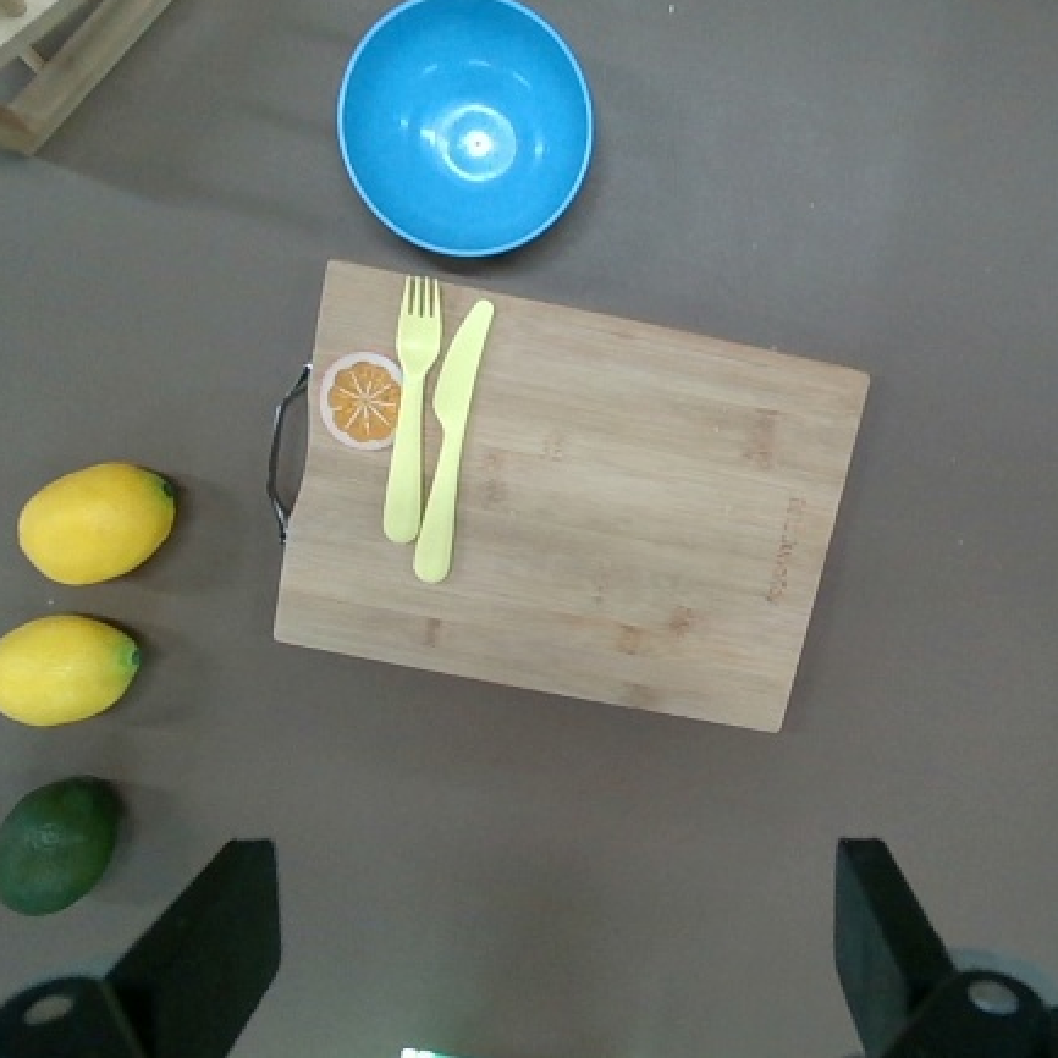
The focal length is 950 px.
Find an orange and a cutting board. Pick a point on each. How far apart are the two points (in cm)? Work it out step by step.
Orange: at (357, 394), depth ~ 55.8 cm
Cutting board: at (651, 485), depth ~ 57.9 cm
Gap across the image ~ 18.1 cm
Depth gap = 57.9 - 55.8 = 2.1 cm
Straight-line distance = sqrt(gap across the image**2 + depth gap**2) = sqrt(18.1**2 + 2.1**2) = 18.2 cm
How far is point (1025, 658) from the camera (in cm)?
62.4
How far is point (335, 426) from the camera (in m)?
0.562
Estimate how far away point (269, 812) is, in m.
0.621
